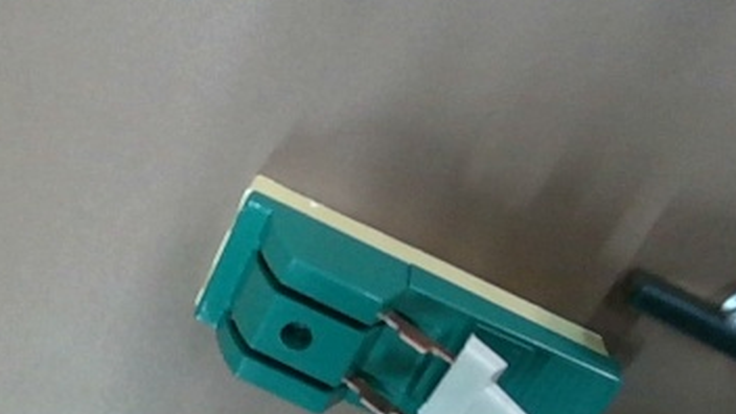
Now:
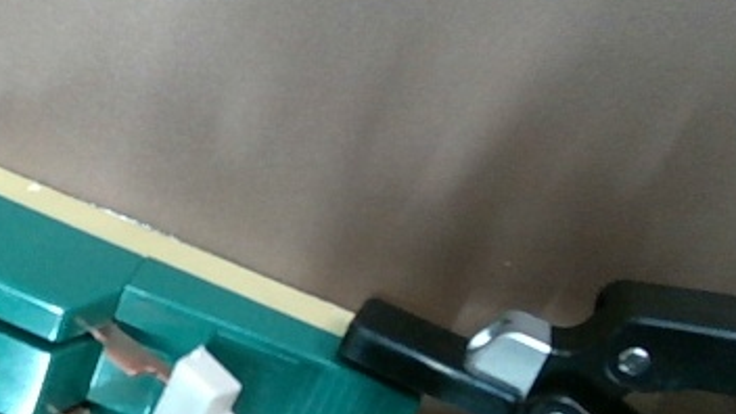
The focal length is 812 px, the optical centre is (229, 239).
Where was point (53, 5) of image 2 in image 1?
[345, 66]
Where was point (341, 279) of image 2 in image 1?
[547, 287]
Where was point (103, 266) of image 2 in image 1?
[388, 269]
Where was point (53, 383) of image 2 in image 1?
[356, 356]
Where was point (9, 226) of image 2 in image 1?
[315, 236]
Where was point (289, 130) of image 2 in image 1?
[521, 172]
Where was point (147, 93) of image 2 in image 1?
[411, 137]
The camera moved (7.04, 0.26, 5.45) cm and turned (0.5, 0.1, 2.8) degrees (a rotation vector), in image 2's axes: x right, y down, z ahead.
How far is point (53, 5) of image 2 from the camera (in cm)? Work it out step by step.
In image 1: (345, 66)
Lens distortion: small
With the camera's turn undone = (345, 66) rotated by (-0.5, -0.1, -2.8) degrees = (335, 68)
Parallax in x = 335 − 53 = 282 px
Pixels from centre = 335 − 229 = 106 px
Depth = (focal length × move right − pixels from centre × move ahead) / parallax = (812 × 7.04 − 106 × 5.45) / 282 = (5716.48 − 577.7) / 282 = 5138.78 / 282 = 18.2 cm
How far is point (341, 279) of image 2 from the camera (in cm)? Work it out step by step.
In image 1: (547, 287)
Lens distortion: small
With the camera's turn undone = (547, 287) rotated by (-0.5, -0.1, -2.8) degrees = (548, 279)
Parallax in x = 548 − 341 = 207 px
Pixels from centre = 548 − 229 = 319 px
Depth = (focal length × move right − pixels from centre × move ahead) / parallax = (812 × 7.04 − 319 × 5.45) / 207 = (5716.48 − 1738.55) / 207 = 3977.93 / 207 = 19.2 cm
